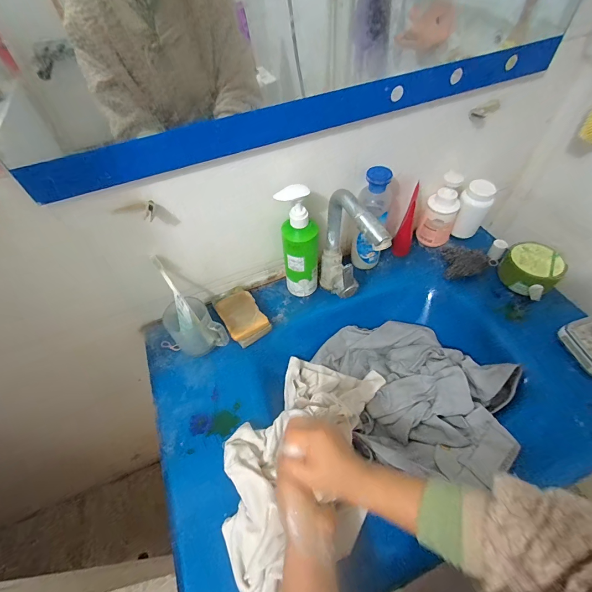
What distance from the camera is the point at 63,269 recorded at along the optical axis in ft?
2.31

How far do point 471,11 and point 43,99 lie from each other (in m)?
1.92

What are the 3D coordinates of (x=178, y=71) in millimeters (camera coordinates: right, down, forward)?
(-299, -575, 810)

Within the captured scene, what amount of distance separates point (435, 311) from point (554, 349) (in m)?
0.20

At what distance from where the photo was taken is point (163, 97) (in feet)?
2.72

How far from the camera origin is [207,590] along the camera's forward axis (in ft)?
1.30

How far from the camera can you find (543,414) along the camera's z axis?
20.25 inches

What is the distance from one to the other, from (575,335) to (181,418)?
672 millimetres

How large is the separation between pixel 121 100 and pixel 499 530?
106.3cm

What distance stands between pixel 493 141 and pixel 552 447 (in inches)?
24.19

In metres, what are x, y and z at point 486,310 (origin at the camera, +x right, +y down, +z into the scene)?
(0.374, 0.029, 0.623)

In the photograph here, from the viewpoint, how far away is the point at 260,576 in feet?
1.23

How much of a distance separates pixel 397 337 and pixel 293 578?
441 mm

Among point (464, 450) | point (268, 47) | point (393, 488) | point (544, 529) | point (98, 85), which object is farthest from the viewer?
point (268, 47)

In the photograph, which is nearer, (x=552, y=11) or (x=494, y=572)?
(x=494, y=572)

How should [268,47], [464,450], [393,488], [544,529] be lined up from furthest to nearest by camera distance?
1. [268,47]
2. [464,450]
3. [393,488]
4. [544,529]

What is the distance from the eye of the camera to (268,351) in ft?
2.02

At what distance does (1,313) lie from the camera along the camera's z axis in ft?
2.12

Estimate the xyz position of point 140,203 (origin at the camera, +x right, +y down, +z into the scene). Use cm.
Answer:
(-21.9, -13.1, 44.7)

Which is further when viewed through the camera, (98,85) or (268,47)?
(268,47)

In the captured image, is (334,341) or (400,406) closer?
(400,406)

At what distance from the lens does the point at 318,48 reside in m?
1.23

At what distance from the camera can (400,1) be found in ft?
2.75
